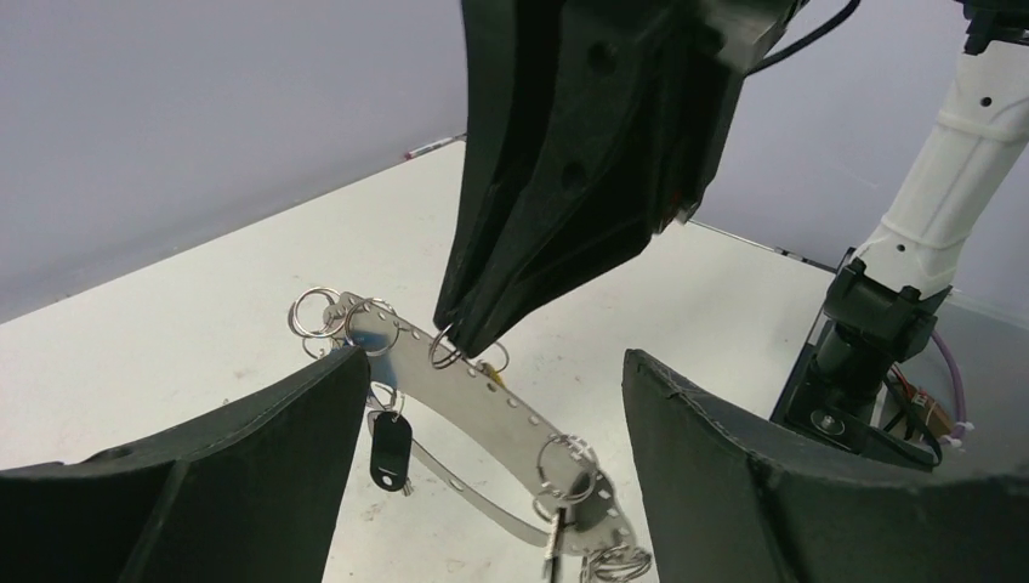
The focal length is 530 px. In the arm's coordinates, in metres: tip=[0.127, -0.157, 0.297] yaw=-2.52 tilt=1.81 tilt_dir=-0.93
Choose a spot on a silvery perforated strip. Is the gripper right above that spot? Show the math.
Silvery perforated strip: pixel (483, 409)
Where the gripper would land: below the image
Offset right in the image ≈ -0.003 m
Offset up in the image ≈ 0.020 m
Image right, in the arm's axes = (cos(yaw), sin(yaw)) = (cos(-2.52), sin(-2.52)) = (-0.813, -0.582)
Image up, in the arm's axes = (-sin(yaw), cos(yaw)) = (0.582, -0.813)
Move = offset right × image right + offset up × image up = -0.003 × (-0.813, -0.582) + 0.020 × (0.582, -0.813) = (0.014, -0.015) m
Goal = tip + move = (0.127, -0.157) + (0.014, -0.015) = (0.141, -0.172) m
Distance to move = √(0.014² + (-0.015)²) = 0.021 m
Lined up (within 0.02 m)? 0.021 ≥ 0.02, so no
